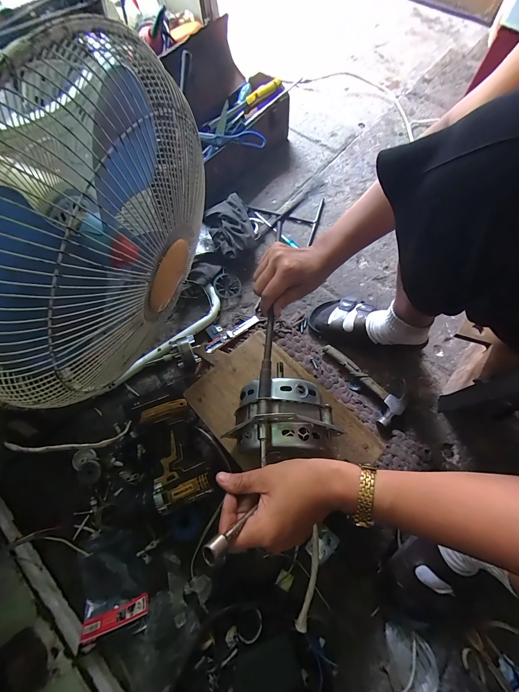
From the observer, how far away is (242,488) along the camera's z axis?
11.38 inches

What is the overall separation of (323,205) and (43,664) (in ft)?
3.49

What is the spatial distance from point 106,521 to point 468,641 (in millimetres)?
638

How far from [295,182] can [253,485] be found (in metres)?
0.81

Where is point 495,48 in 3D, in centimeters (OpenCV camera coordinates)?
(57.5, -72.9, 68.8)

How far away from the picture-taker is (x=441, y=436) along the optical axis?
1.925 feet

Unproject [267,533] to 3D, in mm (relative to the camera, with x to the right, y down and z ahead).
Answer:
(7, 162, 253)

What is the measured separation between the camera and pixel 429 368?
24.92 inches

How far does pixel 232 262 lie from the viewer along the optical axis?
71.4cm

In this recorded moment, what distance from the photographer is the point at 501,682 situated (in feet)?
1.49

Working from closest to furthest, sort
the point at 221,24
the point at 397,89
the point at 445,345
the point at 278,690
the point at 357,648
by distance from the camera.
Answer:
1. the point at 278,690
2. the point at 357,648
3. the point at 445,345
4. the point at 221,24
5. the point at 397,89

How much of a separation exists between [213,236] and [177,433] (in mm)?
470

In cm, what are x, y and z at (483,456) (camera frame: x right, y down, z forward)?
(44.6, 21.8, 57.1)

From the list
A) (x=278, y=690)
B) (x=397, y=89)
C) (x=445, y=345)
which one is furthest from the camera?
(x=397, y=89)

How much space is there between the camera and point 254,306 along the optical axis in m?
0.71

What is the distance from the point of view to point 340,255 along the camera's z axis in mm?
395

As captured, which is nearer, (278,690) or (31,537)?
(278,690)

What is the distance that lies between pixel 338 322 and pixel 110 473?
0.56 meters

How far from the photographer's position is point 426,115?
0.88 m

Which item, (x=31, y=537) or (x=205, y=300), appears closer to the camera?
(x=31, y=537)

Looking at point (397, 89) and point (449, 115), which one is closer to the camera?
point (449, 115)

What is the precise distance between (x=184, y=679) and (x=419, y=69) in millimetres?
1660

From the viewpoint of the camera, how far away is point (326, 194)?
80.8 centimetres
